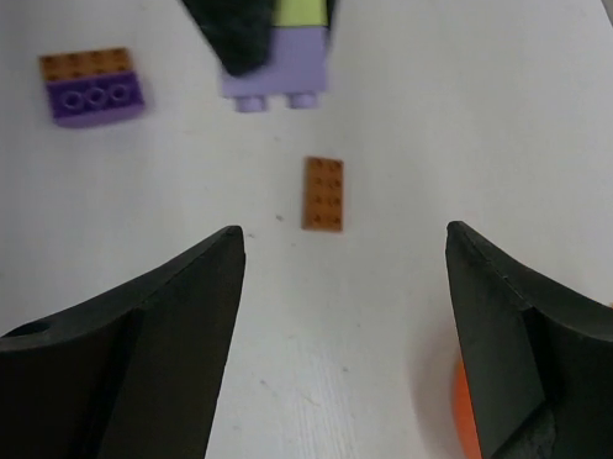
<question>do i go right to grab the purple brick seen at column 109, row 98?
1. No
2. Yes</question>
<answer>1</answer>
